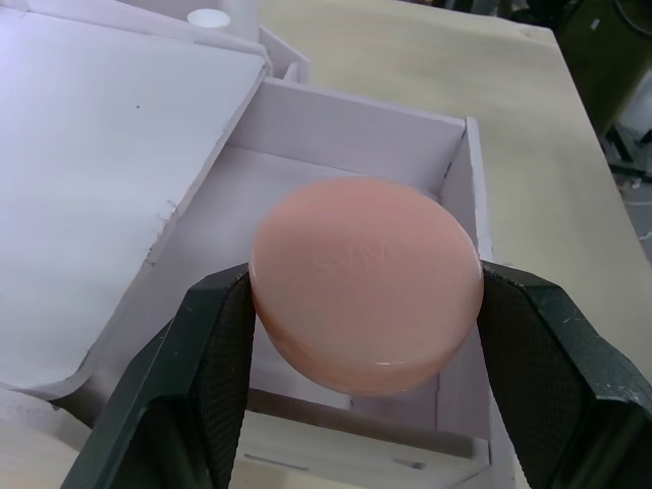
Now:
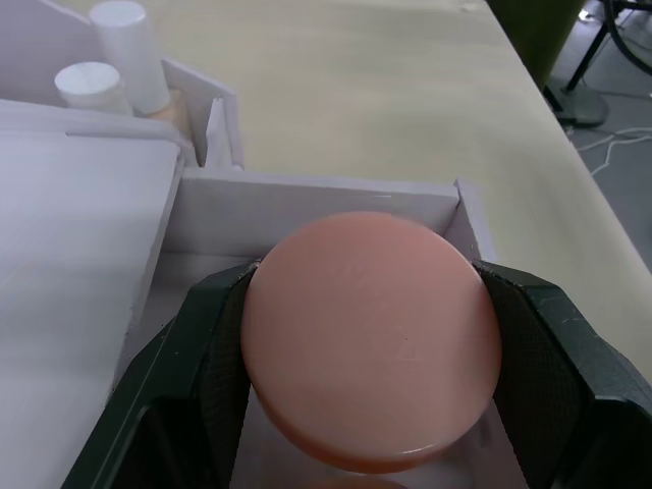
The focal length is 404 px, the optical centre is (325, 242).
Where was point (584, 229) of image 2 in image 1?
[597, 229]
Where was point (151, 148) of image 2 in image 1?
[248, 61]
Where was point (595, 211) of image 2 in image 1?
[612, 217]
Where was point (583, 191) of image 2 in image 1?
[606, 199]
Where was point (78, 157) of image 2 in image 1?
[200, 58]
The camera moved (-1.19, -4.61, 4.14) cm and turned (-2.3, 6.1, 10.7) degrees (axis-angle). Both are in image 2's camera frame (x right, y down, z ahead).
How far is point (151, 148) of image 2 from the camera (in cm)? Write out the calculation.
Match in image 1: (248, 61)
Lens distortion: small
Corrected for the turn = (248, 61) rotated by (2.3, -6.1, -10.7) degrees = (165, 58)
Disparity in y = 58 - 148 = -90 px
Pixels from centre = 58 - 242 = -184 px
Depth = (focal length · move down - pixels from centre · move ahead) / disparity = (404 · (-4.61) - (-184) · 4.14) / (-90) = (-1862.44 - (-761.76)) / (-90) = -1100.68 / (-90) = 12.2 cm
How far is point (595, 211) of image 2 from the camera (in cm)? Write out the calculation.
Match in image 1: (612, 217)
Lens distortion: small
Corrected for the turn = (612, 217) rotated by (2.3, -6.1, -10.7) degrees = (543, 157)
Disparity in y = 157 - 211 = -54 px
Pixels from centre = 157 - 242 = -85 px
Depth = (focal length · move down - pixels from centre · move ahead) / disparity = (404 · (-4.61) - (-85) · 4.14) / (-54) = (-1862.44 - (-351.9)) / (-54) = -1510.54 / (-54) = 28.0 cm
